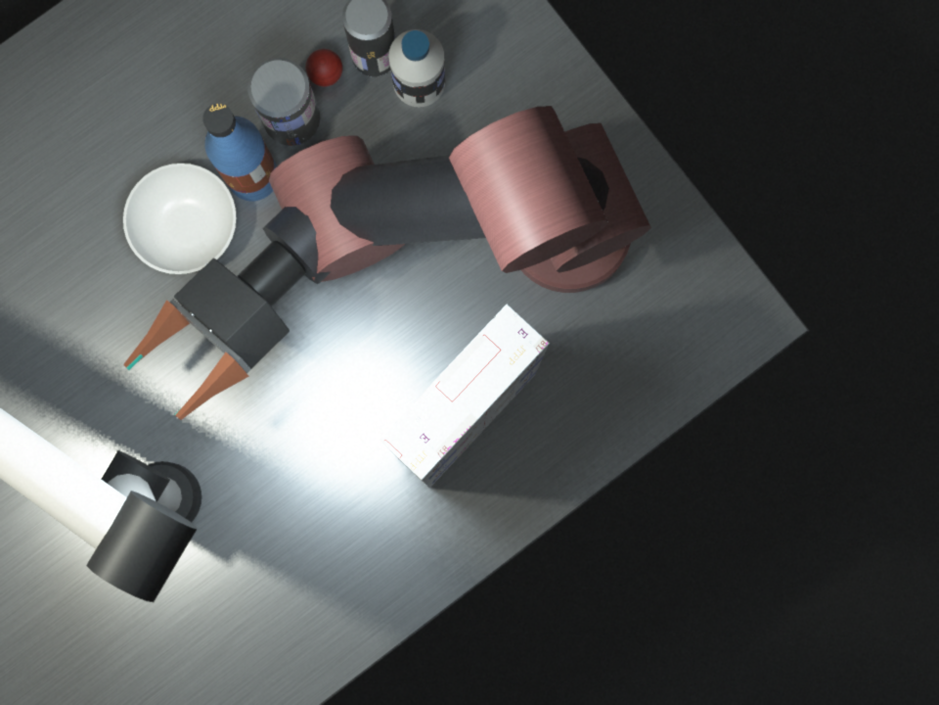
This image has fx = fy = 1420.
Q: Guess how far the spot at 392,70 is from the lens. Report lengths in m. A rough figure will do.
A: roughly 1.6 meters
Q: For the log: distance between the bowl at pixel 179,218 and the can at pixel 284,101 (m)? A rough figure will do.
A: roughly 0.2 meters
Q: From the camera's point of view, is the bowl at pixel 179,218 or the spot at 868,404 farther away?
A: the spot at 868,404
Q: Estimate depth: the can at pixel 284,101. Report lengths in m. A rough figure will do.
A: roughly 1.5 meters
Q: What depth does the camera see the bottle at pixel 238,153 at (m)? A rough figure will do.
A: roughly 1.5 meters
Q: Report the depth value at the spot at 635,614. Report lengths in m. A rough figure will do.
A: roughly 2.2 meters
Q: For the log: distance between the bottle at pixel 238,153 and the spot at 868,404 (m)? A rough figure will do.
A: roughly 1.2 meters
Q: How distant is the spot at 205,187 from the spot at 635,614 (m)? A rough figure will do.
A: roughly 1.0 meters
